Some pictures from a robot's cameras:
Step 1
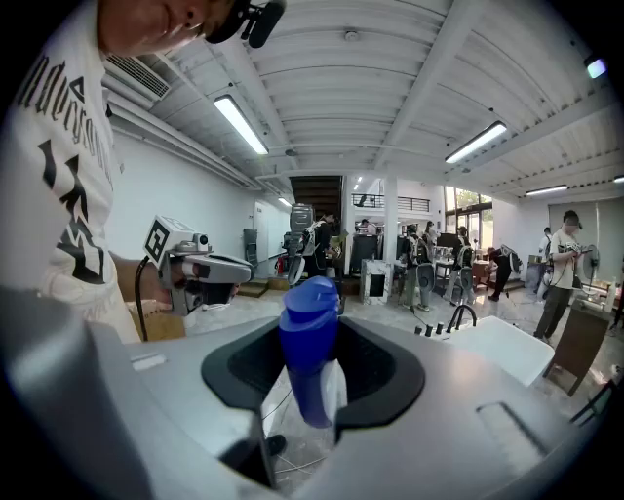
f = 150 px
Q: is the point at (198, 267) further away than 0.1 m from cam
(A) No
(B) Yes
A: B
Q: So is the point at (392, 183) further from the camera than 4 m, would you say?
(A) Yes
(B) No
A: B
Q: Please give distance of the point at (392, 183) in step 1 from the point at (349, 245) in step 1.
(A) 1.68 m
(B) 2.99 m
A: A
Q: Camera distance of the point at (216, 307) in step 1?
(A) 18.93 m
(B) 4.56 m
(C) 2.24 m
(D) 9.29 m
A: C
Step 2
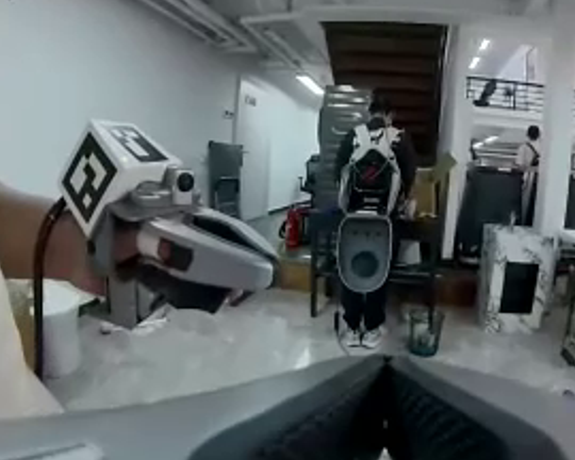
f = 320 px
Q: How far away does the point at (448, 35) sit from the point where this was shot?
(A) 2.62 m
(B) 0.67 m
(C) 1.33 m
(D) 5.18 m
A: A
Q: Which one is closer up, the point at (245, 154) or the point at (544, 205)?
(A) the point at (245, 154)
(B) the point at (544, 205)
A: B
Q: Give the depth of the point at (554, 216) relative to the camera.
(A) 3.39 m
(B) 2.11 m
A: B
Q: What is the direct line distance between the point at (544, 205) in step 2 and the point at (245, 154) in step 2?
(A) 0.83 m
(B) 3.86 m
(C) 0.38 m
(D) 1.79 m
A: B
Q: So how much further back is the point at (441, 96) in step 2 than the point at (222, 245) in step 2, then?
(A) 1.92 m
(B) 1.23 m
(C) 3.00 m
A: C
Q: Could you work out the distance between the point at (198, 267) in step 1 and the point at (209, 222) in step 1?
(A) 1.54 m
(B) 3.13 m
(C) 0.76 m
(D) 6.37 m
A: B
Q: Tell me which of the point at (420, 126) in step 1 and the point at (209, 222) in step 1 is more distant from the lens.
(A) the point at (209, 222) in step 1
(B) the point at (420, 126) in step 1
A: A
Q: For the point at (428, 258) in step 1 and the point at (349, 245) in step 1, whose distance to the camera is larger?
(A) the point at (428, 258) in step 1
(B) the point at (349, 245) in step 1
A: B
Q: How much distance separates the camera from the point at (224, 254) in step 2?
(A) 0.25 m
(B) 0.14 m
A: A
